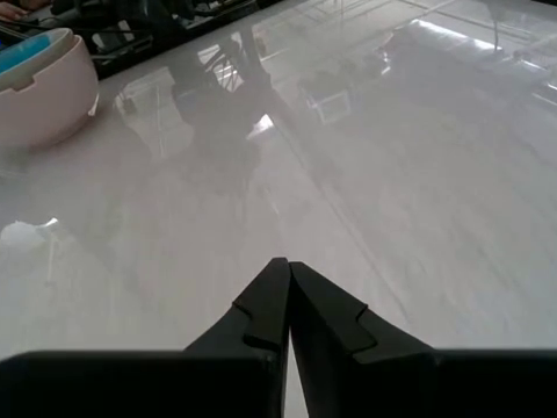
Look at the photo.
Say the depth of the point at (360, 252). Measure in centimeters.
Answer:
That's 22.7 cm.
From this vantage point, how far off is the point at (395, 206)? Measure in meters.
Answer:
It's 0.246 m away.
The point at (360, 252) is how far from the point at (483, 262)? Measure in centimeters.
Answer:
Approximately 6.3 cm.
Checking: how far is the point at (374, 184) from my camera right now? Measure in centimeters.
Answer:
Its depth is about 26.6 cm.
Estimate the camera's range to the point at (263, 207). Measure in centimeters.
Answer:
I'd say 28.1 cm.
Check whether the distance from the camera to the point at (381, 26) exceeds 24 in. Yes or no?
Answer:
No
